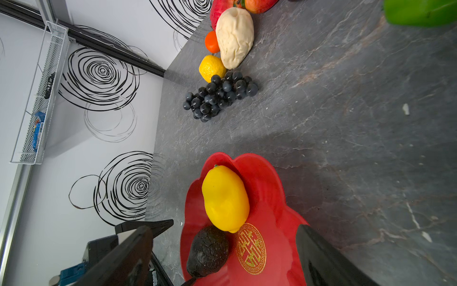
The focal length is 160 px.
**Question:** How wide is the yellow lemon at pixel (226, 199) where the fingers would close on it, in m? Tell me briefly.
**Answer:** About 0.062 m across.

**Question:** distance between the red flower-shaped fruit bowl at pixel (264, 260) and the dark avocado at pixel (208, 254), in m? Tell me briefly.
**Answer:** roughly 0.079 m

